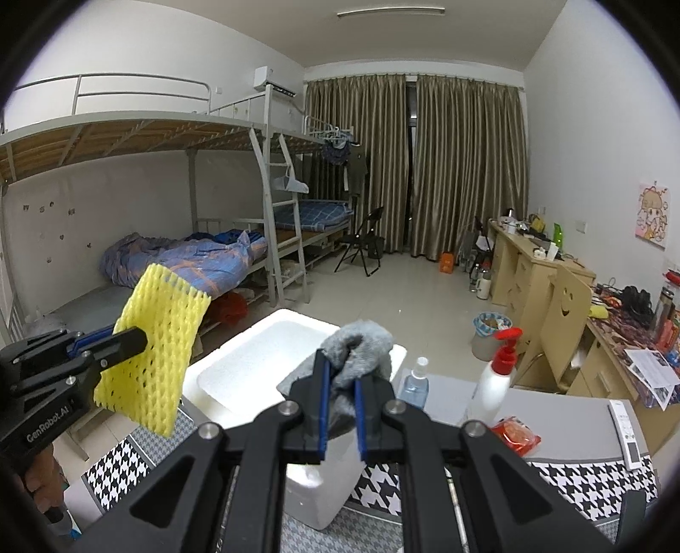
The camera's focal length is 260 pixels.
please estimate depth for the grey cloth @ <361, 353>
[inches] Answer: Somewhere near 4.1 in.
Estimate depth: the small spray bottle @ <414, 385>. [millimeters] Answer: It's roughly 313 mm from the lens.
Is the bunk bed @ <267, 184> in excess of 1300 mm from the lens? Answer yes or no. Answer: Yes.
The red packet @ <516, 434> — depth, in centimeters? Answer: Its depth is about 28.0 cm.
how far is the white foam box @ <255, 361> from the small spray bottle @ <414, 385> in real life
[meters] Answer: Somewhere around 0.202 m.
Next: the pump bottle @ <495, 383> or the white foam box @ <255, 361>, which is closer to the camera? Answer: The pump bottle, I think.
